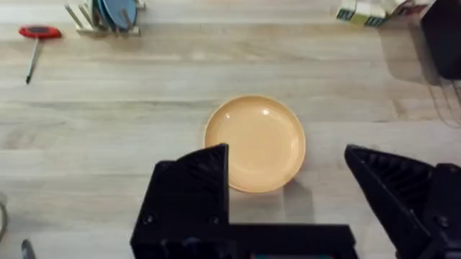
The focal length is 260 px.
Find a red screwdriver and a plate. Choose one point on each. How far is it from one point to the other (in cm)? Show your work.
Red screwdriver: pixel (40, 32), depth ≈ 52.9 cm
Plate: pixel (253, 123), depth ≈ 48.3 cm
Gap across the image ≈ 46.4 cm
Depth gap = 52.9 - 48.3 = 4.6 cm
Total distance = √(gap across the image² + depth gap²) = √(46.4² + 4.6²) = 46.6 cm
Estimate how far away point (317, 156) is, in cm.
47.0
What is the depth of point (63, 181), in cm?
44.8
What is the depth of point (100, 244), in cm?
41.8
